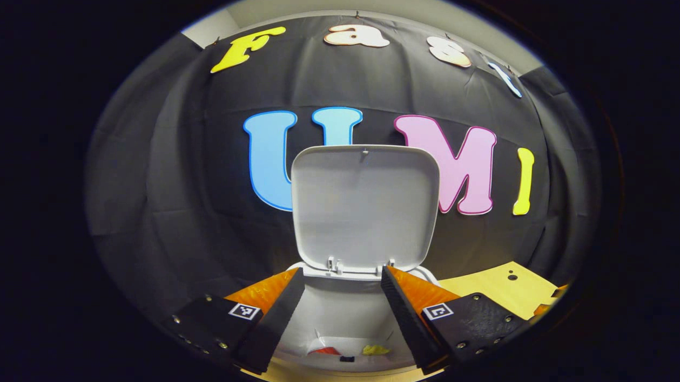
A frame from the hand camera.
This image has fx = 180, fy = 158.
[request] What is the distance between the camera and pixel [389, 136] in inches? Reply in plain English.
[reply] Pixel [389, 136] has a depth from the camera of 16.6 inches.
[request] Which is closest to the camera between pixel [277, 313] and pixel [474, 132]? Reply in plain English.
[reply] Of pixel [474, 132] and pixel [277, 313], the one nearer the lens is pixel [277, 313].
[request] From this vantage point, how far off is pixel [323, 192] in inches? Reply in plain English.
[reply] Pixel [323, 192] appears at a camera distance of 8.5 inches.
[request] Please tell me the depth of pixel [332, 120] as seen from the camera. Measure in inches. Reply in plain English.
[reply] From where the picture was taken, pixel [332, 120] is about 16.6 inches away.
